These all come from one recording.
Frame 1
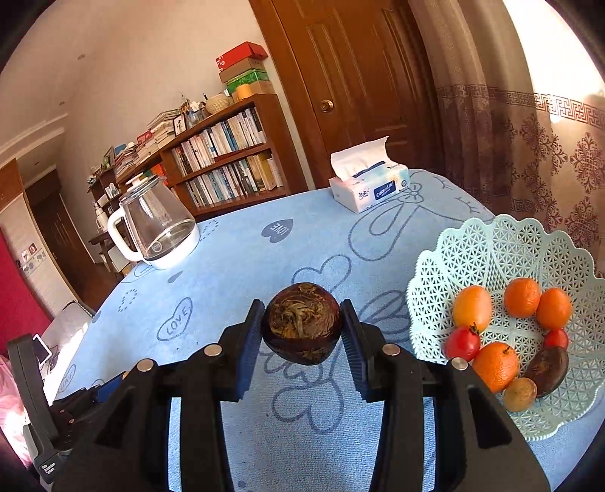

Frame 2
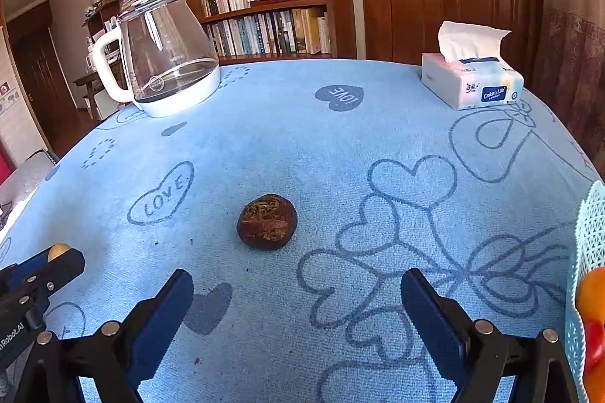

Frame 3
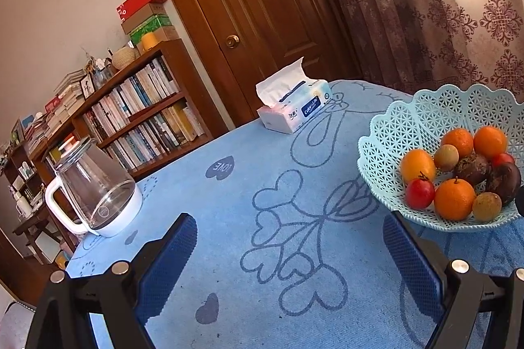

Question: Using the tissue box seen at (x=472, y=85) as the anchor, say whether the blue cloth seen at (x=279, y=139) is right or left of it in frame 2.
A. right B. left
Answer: B. left

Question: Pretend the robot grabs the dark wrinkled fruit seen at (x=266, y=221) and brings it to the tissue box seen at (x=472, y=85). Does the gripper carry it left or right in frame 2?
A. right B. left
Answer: A. right

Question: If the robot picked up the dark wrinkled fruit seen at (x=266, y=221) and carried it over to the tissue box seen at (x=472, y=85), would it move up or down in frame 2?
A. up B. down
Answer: A. up

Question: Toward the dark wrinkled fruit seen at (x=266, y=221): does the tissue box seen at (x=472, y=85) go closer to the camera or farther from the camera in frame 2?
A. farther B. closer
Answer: B. closer

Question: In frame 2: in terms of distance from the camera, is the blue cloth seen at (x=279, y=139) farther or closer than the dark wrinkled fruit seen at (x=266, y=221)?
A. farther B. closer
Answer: A. farther

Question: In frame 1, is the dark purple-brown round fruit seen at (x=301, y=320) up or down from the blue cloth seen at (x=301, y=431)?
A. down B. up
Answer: B. up

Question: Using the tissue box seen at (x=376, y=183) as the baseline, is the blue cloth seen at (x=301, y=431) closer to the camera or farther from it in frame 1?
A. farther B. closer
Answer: B. closer

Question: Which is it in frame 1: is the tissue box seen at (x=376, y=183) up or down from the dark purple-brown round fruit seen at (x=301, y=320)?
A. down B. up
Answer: B. up

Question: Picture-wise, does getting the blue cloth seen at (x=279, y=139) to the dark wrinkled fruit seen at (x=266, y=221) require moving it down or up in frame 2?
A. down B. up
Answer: A. down

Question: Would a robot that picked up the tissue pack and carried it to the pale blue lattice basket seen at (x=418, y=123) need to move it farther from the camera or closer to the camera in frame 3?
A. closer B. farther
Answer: A. closer

